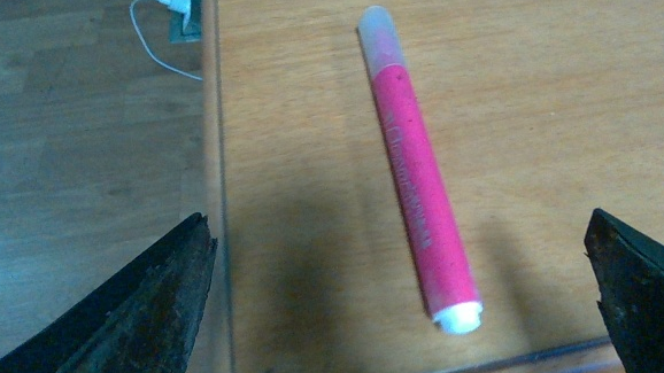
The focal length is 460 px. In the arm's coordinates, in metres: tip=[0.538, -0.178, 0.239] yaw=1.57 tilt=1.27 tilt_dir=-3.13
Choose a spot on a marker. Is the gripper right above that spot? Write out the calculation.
Marker: at (417, 170)
Going straight down, the gripper lands at: (377, 326)
Offset right in the image ≈ 0.014 m
Offset up in the image ≈ 0.045 m
Image right, in the arm's axes = (cos(yaw), sin(yaw)) = (cos(1.57), sin(1.57)) = (0.001, 1.000)
Image up, in the arm's axes = (-sin(yaw), cos(yaw)) = (-1.000, 0.001)
Move = offset right * image right + offset up * image up = 0.014 * (0.001, 1.000) + 0.045 * (-1.000, 0.001) = (-0.045, 0.014) m
Target = tip + move = (0.538, -0.178) + (-0.045, 0.014) = (0.493, -0.164) m
Distance to move = sqrt((-0.045)^2 + 0.014^2) = 0.047 m
Lined up (within 0.02 m)? 0.047 >= 0.02, so no
